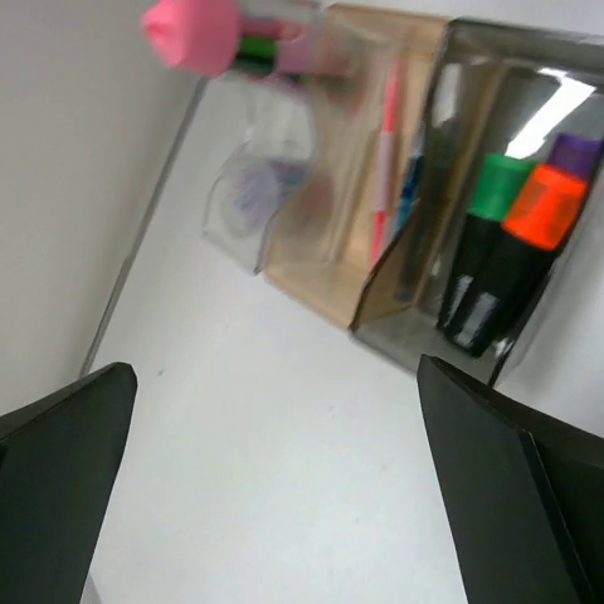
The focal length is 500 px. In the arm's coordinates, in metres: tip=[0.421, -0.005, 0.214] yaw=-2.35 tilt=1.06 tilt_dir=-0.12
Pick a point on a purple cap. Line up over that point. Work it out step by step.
Purple cap: at (576, 152)
Where the gripper would land: (504, 318)
Error right in the picture ≈ 0.029 m
Error up in the picture ≈ 0.078 m
Picture right, in the arm's axes = (cos(yaw), sin(yaw)) = (cos(-2.35), sin(-2.35)) = (-0.703, -0.711)
Picture up, in the arm's axes = (-sin(yaw), cos(yaw)) = (0.711, -0.703)
Move = error right * picture right + error up * picture up = 0.029 * (-0.703, -0.711) + 0.078 * (0.711, -0.703) = (0.035, -0.075) m
Target = tip + move = (0.421, -0.005) + (0.035, -0.075) = (0.456, -0.080) m
Distance to move = sqrt(0.035^2 + (-0.075)^2) = 0.083 m
Lined up to begin with (within 0.02 m)? 0.083 >= 0.02, so no
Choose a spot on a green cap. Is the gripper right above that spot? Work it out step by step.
Green cap: at (498, 188)
Where the gripper would land: (504, 318)
Error right in the picture ≈ -0.007 m
Error up in the picture ≈ 0.065 m
Picture right, in the arm's axes = (cos(yaw), sin(yaw)) = (cos(-2.35), sin(-2.35)) = (-0.703, -0.711)
Picture up, in the arm's axes = (-sin(yaw), cos(yaw)) = (0.711, -0.703)
Move = error right * picture right + error up * picture up = -0.007 * (-0.703, -0.711) + 0.065 * (0.711, -0.703) = (0.051, -0.041) m
Target = tip + move = (0.421, -0.005) + (0.051, -0.041) = (0.472, -0.046) m
Distance to move = sqrt(0.051^2 + (-0.041)^2) = 0.065 m
Lined up (within 0.02 m)? 0.065 >= 0.02, so no
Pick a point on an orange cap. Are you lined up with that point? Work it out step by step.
Orange cap: at (542, 208)
Where the gripper would land: (504, 318)
Error right in the picture ≈ 0.019 m
Error up in the picture ≈ 0.053 m
Picture right, in the arm's axes = (cos(yaw), sin(yaw)) = (cos(-2.35), sin(-2.35)) = (-0.703, -0.711)
Picture up, in the arm's axes = (-sin(yaw), cos(yaw)) = (0.711, -0.703)
Move = error right * picture right + error up * picture up = 0.019 * (-0.703, -0.711) + 0.053 * (0.711, -0.703) = (0.024, -0.051) m
Target = tip + move = (0.421, -0.005) + (0.024, -0.051) = (0.445, -0.056) m
Distance to move = sqrt(0.024^2 + (-0.051)^2) = 0.056 m
Lined up (within 0.02 m)? 0.056 >= 0.02, so no
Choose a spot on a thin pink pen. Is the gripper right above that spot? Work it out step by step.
Thin pink pen: at (388, 162)
Where the gripper would land: (504, 318)
Error right in the picture ≈ -0.084 m
Error up in the picture ≈ 0.089 m
Picture right, in the arm's axes = (cos(yaw), sin(yaw)) = (cos(-2.35), sin(-2.35)) = (-0.703, -0.711)
Picture up, in the arm's axes = (-sin(yaw), cos(yaw)) = (0.711, -0.703)
Move = error right * picture right + error up * picture up = -0.084 * (-0.703, -0.711) + 0.089 * (0.711, -0.703) = (0.122, -0.003) m
Target = tip + move = (0.421, -0.005) + (0.122, -0.003) = (0.543, -0.008) m
Distance to move = sqrt(0.122^2 + (-0.003)^2) = 0.122 m
Lined up (within 0.02 m)? 0.122 >= 0.02, so no
